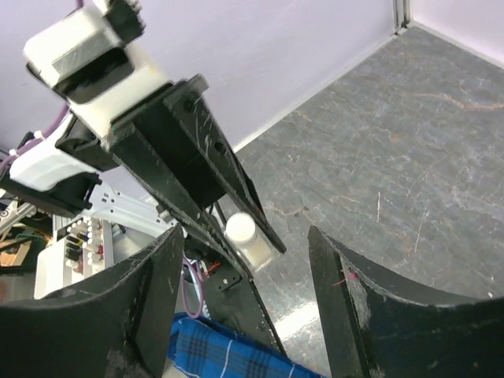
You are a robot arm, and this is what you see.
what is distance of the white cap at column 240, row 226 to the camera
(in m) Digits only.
0.167
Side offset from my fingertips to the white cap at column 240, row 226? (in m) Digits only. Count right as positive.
-0.003
